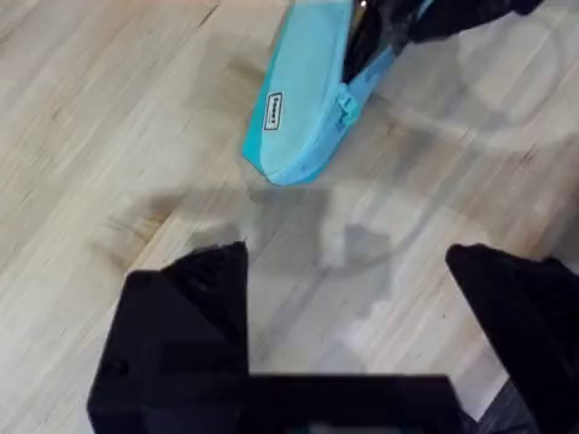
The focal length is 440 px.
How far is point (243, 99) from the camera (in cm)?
42.9
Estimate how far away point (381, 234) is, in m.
0.430
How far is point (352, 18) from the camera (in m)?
0.345
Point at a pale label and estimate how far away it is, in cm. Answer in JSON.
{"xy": [278, 109], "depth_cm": 37.8}
